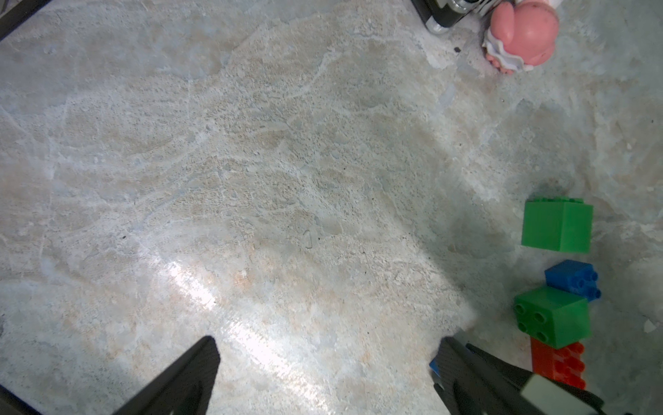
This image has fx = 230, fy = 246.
- how much further does the gripper need to advance to be level with the blue brick @ 572,277
Answer in m.
- About 0.10 m, forward only.
- How far forward of the tool tip is the dark green brick @ 551,312, along the tool axis, in m?
- Approximately 0.07 m.
- Sideways adjustment for the dark green brick @ 551,312, in m?
- Estimate: 0.18 m to the right.
- Determine whether the blue brick @ 572,277 is positioned to the right of the gripper in the frame.
- yes
